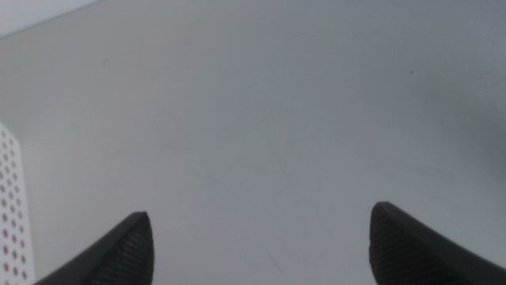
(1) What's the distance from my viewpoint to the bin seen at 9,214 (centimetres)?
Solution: 33.9cm
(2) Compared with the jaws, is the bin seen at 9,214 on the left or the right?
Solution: left
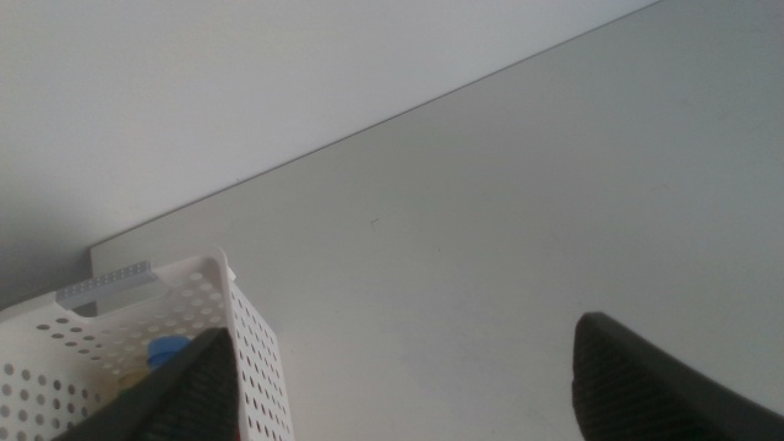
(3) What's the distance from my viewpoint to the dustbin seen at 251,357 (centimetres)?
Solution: 38.0cm
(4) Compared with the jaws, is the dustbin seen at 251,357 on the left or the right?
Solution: left
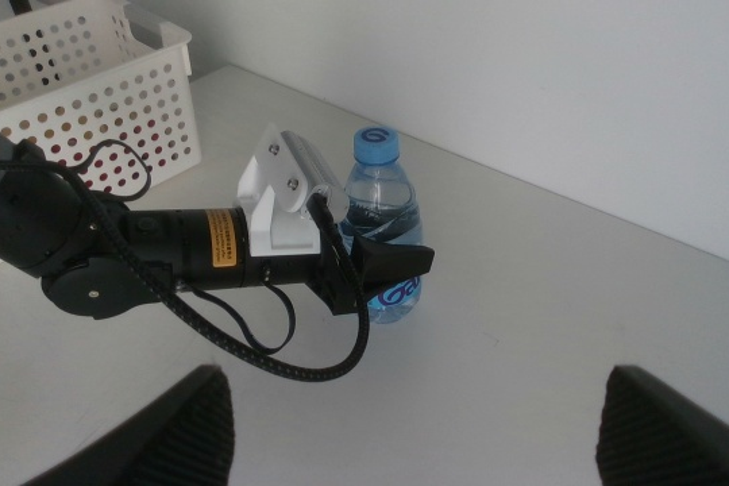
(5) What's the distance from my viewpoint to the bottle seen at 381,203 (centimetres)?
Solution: 43.0cm
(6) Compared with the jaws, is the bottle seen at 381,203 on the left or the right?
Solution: left
